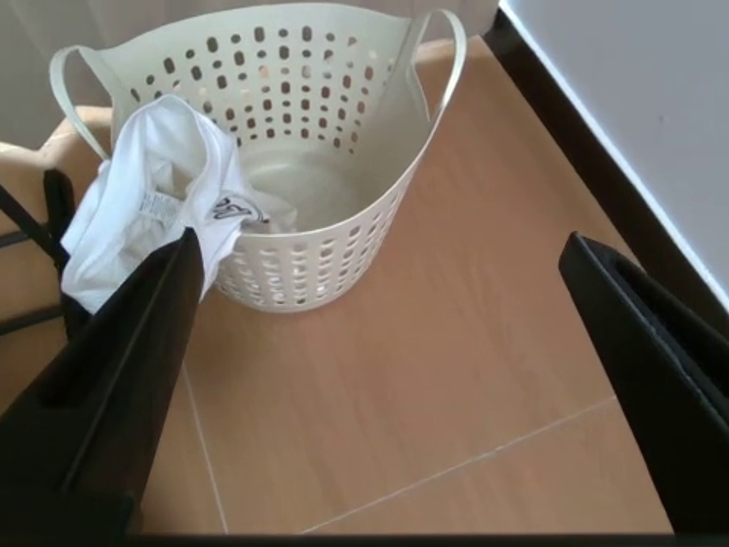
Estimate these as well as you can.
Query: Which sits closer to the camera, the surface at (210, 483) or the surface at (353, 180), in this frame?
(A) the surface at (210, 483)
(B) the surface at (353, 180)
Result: (A) the surface at (210, 483)
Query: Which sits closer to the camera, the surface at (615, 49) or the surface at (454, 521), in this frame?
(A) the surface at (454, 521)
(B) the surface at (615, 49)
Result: (A) the surface at (454, 521)
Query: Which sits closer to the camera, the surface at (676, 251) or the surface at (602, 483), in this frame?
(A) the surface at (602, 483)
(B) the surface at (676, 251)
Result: (A) the surface at (602, 483)
